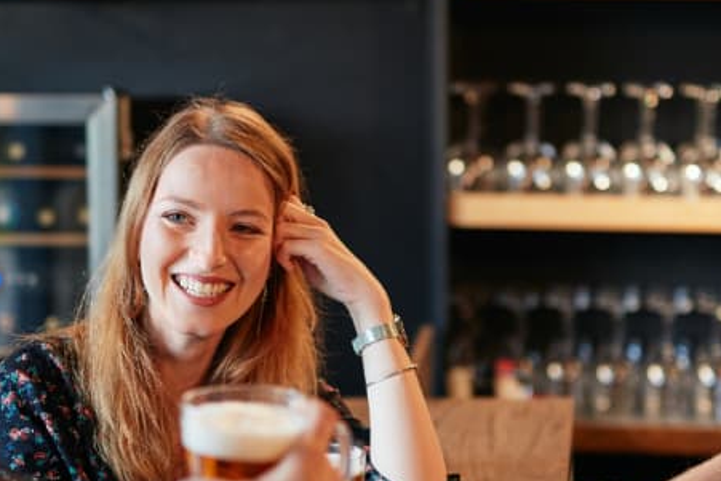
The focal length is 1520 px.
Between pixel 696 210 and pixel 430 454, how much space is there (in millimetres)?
2231

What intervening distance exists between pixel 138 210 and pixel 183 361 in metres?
0.24

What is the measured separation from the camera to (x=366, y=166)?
472cm

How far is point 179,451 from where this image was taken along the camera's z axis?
2.15 meters

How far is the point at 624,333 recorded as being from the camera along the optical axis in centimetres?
455

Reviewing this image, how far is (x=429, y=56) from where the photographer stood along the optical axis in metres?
4.66

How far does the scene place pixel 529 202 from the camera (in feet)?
13.5

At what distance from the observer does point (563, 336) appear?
454cm

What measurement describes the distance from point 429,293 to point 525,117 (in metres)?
0.62

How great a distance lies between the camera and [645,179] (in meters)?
4.14

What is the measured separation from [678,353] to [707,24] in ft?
3.27

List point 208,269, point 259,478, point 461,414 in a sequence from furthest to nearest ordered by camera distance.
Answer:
point 461,414 → point 208,269 → point 259,478

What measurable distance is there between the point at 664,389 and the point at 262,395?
2.88 metres

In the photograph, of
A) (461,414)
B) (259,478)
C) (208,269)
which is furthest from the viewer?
(461,414)

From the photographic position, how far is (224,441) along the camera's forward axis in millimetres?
1355

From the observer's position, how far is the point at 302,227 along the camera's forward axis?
2.29 metres

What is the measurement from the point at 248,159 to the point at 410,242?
2461mm

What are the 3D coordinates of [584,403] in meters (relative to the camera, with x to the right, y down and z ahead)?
(0.62, 0.45, 4.15)

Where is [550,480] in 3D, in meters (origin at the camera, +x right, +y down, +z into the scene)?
(0.28, 0.35, 2.18)

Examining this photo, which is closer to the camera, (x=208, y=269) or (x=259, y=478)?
(x=259, y=478)

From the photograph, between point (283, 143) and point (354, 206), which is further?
point (354, 206)

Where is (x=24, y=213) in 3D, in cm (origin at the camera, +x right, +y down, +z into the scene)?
(-103, -8, 475)
